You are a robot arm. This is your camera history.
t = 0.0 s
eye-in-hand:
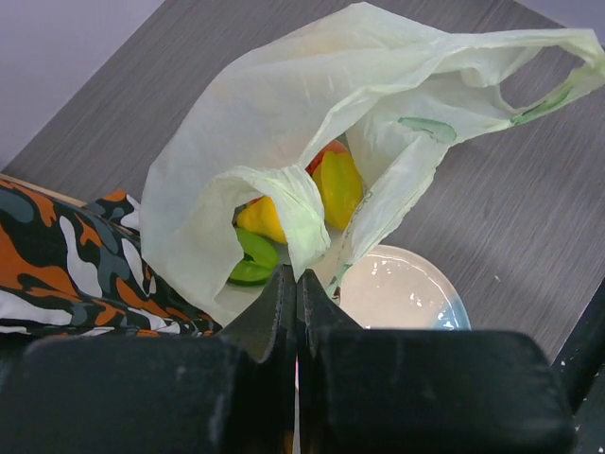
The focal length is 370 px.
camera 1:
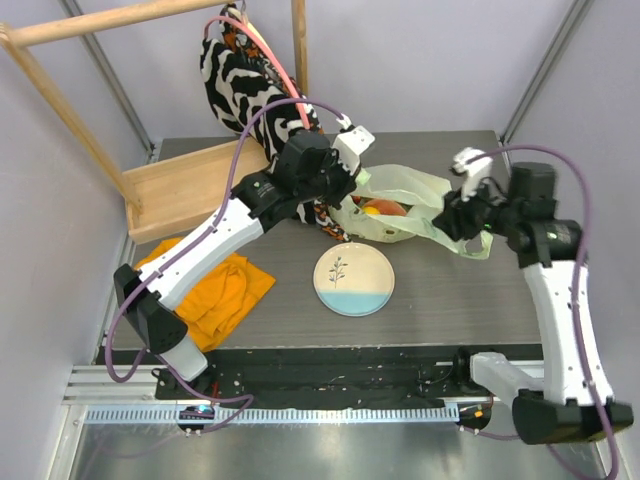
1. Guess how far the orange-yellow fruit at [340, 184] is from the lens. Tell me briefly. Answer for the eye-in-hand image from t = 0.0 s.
The depth is 0.417m.
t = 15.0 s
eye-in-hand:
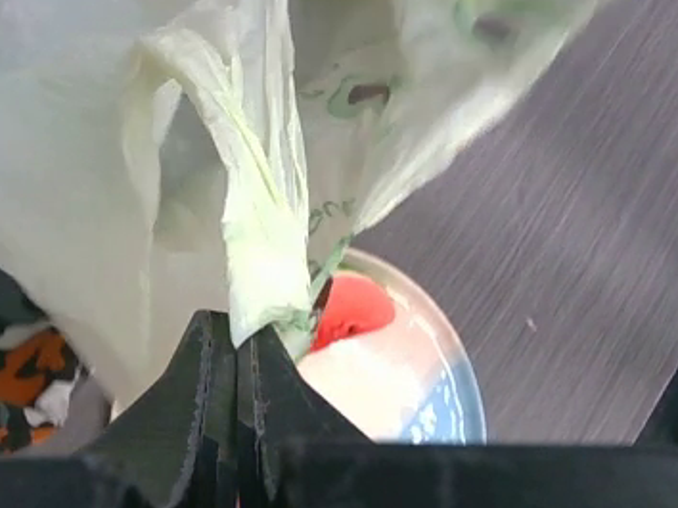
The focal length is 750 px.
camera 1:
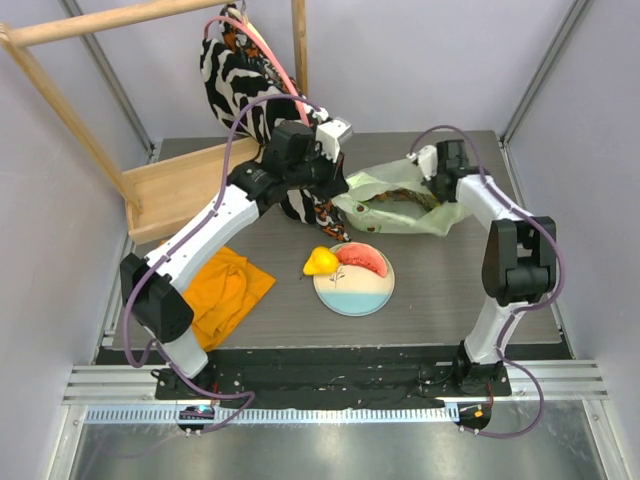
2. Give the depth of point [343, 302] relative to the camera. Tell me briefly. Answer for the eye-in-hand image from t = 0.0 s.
About 0.429m from the camera.
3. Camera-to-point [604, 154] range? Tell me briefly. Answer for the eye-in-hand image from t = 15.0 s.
Somewhere near 0.514m.
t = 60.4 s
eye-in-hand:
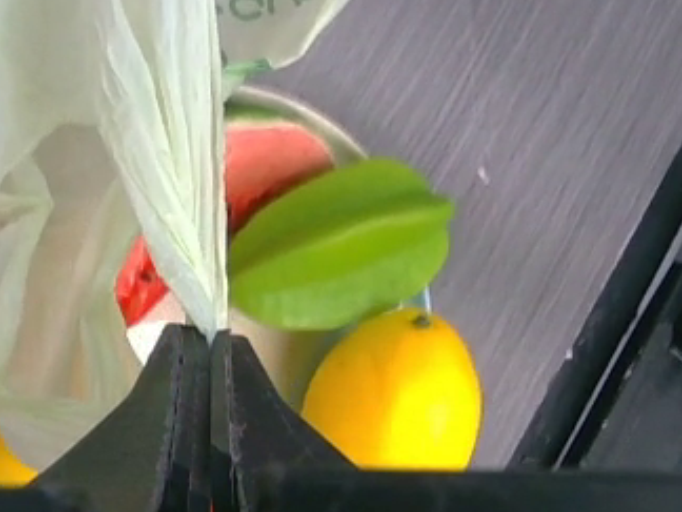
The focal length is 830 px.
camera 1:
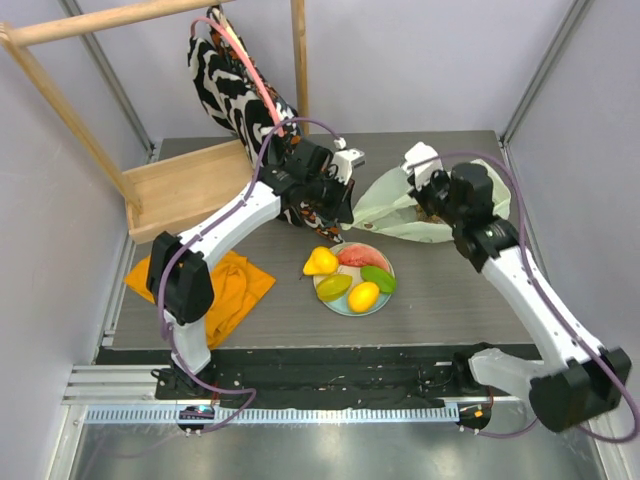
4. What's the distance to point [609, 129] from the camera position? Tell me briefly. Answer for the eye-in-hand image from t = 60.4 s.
Maybe 0.441m.
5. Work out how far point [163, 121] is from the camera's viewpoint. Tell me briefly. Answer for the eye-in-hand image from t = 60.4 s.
It's 0.155m away.
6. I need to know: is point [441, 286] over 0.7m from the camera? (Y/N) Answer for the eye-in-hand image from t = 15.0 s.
N
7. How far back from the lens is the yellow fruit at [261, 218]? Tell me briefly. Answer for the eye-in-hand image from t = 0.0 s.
About 0.412m.
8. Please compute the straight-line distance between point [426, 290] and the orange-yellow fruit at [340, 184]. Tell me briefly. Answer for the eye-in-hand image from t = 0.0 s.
0.157m
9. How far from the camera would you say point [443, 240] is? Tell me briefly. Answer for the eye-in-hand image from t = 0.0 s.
Point [443, 240] sits about 0.446m away.
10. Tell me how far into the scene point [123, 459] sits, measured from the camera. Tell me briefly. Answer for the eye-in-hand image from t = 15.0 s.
Somewhere near 0.078m.
